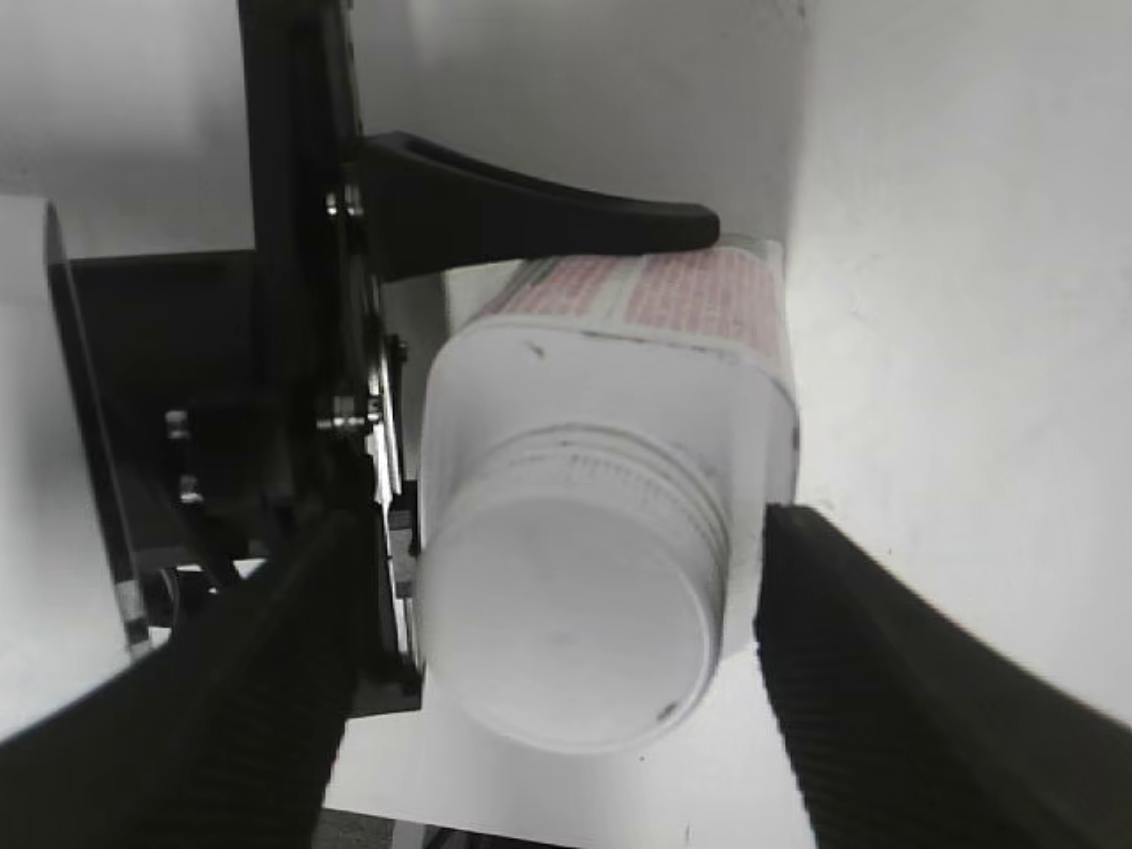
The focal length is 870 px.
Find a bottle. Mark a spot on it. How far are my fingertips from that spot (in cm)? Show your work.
Where the fingertips would meet: pixel (561, 574), depth ≈ 12.1 cm
Bottle: pixel (611, 441), depth ≈ 11.5 cm
Ahead = object depth − fingertip depth = 11.5 − 12.1 = -0.6 cm
Right of the fingertips ≈ 0.7 cm
Down from the fingertips ≈ -1.9 cm
Straight-line distance = √(ahead² + right² + down²) = √((-0.6)² + 0.7² + (-1.9)²) = 2.1 cm
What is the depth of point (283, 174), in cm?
16.0
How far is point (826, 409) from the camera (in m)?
0.217
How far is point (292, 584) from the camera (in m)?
0.095
